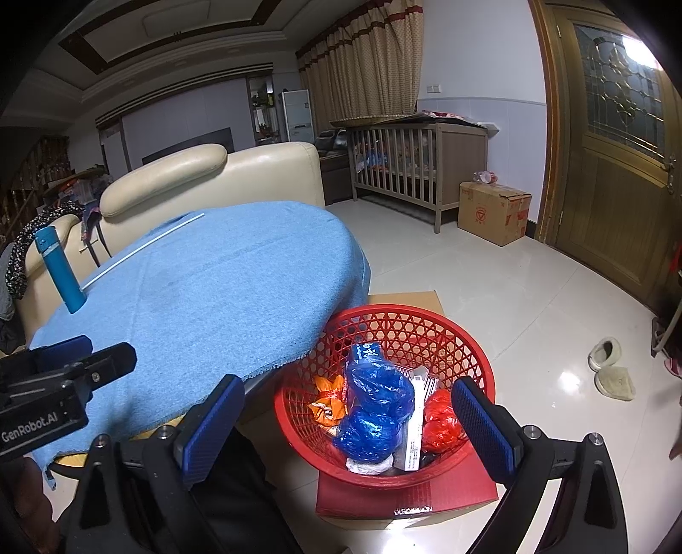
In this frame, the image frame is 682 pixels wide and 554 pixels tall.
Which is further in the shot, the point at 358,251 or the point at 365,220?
the point at 365,220

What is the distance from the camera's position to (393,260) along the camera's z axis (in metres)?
1.606

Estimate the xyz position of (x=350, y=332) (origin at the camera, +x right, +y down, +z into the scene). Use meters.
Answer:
(0.007, 0.045, 0.361)

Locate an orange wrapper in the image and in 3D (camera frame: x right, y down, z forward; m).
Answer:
(328, 405), at (-0.020, 0.134, 0.313)

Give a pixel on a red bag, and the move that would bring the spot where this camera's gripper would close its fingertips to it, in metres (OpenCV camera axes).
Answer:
(439,422), offset (0.097, 0.091, 0.109)

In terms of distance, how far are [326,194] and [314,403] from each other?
8.748ft

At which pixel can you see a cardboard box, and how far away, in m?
(495, 213), 1.563 m

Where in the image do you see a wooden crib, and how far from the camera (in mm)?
(409, 162), 1808 mm

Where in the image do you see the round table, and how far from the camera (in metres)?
(213, 277), 0.384 metres

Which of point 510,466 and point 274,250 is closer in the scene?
point 510,466

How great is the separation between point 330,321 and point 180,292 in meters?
0.248

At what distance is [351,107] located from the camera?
2.867m

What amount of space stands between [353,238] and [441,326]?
234 mm

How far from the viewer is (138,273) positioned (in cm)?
46.1

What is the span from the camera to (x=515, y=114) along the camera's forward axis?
52.47 inches

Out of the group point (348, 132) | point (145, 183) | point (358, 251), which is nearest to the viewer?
point (358, 251)

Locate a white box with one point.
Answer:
(416, 435)

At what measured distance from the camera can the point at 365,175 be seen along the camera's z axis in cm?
239.2

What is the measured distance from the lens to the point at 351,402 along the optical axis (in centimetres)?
29.7

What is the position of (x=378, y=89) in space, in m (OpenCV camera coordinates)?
(0.396, -2.468, 2.323)

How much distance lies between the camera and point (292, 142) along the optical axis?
2.905ft

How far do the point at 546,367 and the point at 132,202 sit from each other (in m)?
1.689

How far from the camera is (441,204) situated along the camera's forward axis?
175.0 cm
